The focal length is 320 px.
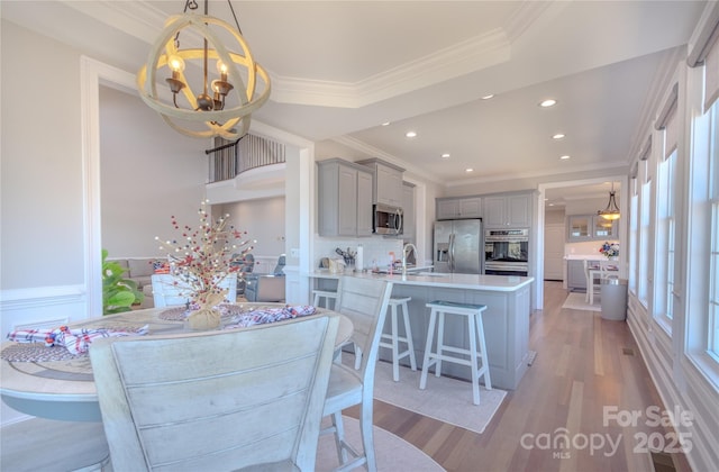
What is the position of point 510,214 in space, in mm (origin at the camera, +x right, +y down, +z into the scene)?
(2914, -422, 6203)

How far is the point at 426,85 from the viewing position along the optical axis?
267 centimetres

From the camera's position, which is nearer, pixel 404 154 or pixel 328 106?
pixel 328 106

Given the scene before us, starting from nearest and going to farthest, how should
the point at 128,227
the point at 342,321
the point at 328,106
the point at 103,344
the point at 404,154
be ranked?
the point at 103,344
the point at 342,321
the point at 328,106
the point at 404,154
the point at 128,227

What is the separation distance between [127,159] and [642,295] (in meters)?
10.4

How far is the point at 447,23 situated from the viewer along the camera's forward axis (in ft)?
7.16

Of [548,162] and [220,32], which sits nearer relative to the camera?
[220,32]

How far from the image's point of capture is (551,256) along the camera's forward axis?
35.3ft

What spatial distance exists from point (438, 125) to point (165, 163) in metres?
7.75

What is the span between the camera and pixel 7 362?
1.10 m

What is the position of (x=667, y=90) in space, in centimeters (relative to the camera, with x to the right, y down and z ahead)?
(259, -122, 270)

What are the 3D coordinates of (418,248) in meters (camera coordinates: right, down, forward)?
(1.19, 0.26, 6.50)

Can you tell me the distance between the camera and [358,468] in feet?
6.04

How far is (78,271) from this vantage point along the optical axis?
215cm

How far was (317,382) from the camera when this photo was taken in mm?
908

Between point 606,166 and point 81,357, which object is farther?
point 606,166

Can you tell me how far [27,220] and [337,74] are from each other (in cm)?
245

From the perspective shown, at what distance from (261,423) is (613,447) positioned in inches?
90.4

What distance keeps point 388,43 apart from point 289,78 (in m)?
1.02

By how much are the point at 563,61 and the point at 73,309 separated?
12.3ft

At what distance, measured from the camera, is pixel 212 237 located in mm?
1574

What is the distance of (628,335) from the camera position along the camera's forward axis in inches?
170

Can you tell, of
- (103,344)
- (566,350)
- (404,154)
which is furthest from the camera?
(404,154)
